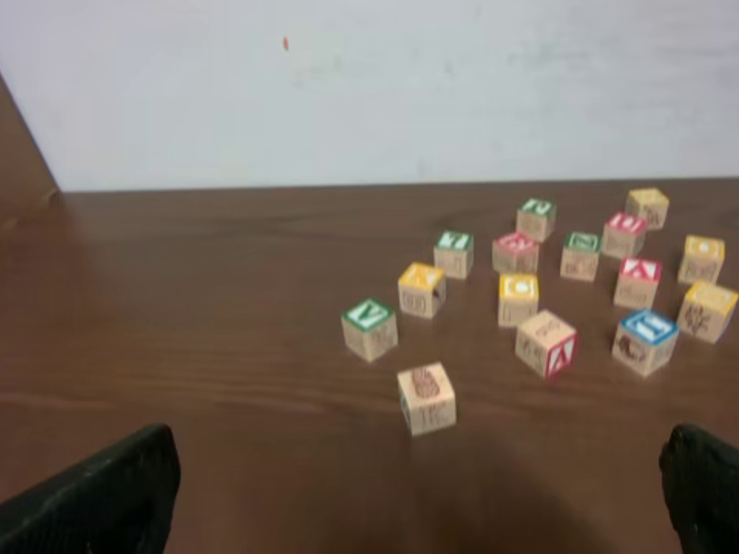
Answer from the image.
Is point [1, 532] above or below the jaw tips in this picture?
below

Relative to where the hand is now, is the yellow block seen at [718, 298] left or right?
right

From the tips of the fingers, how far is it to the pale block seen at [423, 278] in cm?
31

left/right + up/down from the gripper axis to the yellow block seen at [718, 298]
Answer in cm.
right 22, down 10

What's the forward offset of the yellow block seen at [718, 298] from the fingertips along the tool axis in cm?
25

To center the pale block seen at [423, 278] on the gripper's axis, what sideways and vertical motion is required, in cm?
right 1, down 11

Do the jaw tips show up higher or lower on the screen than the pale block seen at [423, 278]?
lower

